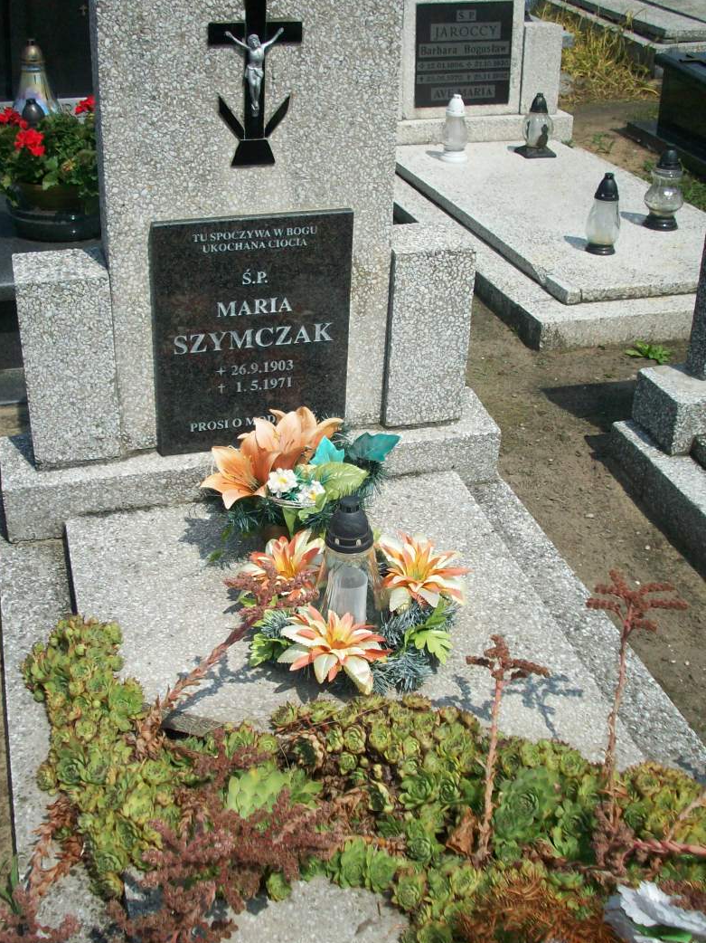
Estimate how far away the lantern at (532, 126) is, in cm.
463.6
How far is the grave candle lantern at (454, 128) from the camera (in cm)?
456.2
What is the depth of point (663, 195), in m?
3.898
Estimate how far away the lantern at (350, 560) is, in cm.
209.6
